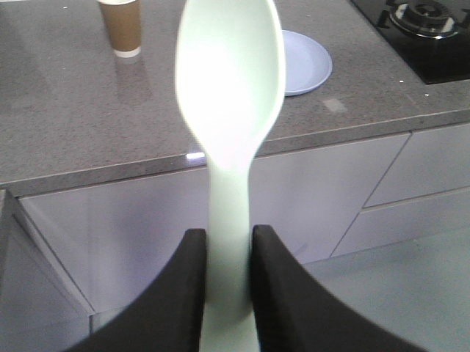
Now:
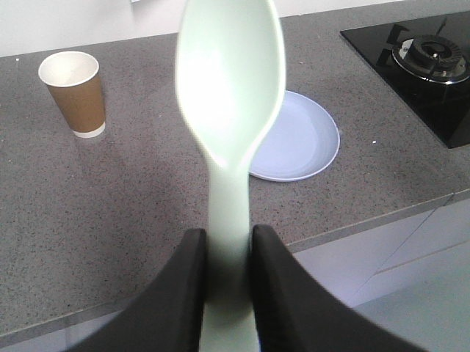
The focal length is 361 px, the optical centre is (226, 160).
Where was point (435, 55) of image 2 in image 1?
[426, 14]
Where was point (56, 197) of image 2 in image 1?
[100, 94]
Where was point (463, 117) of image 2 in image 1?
[444, 63]
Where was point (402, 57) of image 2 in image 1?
[398, 17]
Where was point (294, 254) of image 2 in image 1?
[285, 154]
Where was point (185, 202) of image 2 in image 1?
hidden
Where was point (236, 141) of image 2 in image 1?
moved
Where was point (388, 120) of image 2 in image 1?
[377, 61]
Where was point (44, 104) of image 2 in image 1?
[92, 32]
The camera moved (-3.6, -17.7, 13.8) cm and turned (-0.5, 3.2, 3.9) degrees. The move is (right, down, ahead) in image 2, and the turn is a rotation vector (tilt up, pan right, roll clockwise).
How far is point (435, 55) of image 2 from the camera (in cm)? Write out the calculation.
Same point in image 1: (426, 14)
Lens distortion: small
Corrected for the turn = (426, 14) rotated by (0.5, -3.2, -3.9) degrees = (391, 2)
Disparity in y = 2 - 55 = -53 px
Pixels from centre = 2 - 160 = -158 px
Depth = (focal length * move down - pixels from centre * move ahead) / disparity = (361 * (-17.7) - (-158) * 13.8) / (-53) = (-6389.7 - (-2180.4)) / (-53) = -4209.3 / (-53) = 79.4 cm
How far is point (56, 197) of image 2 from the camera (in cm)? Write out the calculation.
Same point in image 1: (100, 94)
Lens distortion: small
Corrected for the turn = (100, 94) rotated by (0.5, -3.2, -3.9) degrees = (72, 99)
Disparity in y = 99 - 197 = -98 px
Pixels from centre = 99 - 160 = -61 px
Depth = (focal length * move down - pixels from centre * move ahead) / disparity = (361 * (-17.7) - (-61) * 13.8) / (-98) = (-6389.7 - (-841.8)) / (-98) = -5547.9 / (-98) = 56.6 cm
